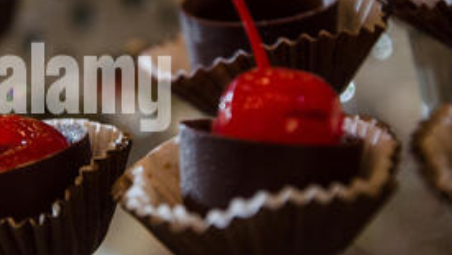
Prompt: What is the longest dimension of the chocolate cup located at (253, 166), in mm?
Response: 29

Prompt: How far would I have to move to get from the white pleated wrapper located at (260, 216) to the chocolate dessert located at (267, 9) in a straight line, in mm?
Response: 75

Prompt: Depth comparison between the chocolate dessert located at (267, 9) and the red cherry located at (262, 84): which is farther?
Response: chocolate dessert

Prompt: Need depth of the white pleated wrapper located at (260, 216) from the camera. I need it in mm.
Response: 248

Prompt: Please tell me the depth of the chocolate cup located at (253, 166) as seen from the camera. I need it in mm.
Response: 251

